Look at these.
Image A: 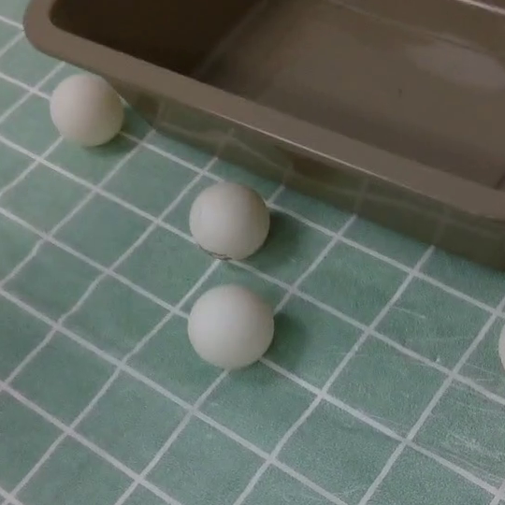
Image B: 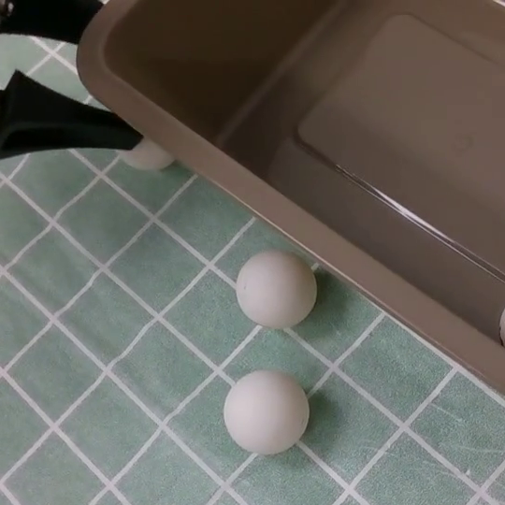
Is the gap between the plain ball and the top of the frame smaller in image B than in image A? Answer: no
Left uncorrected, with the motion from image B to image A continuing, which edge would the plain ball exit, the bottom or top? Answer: top
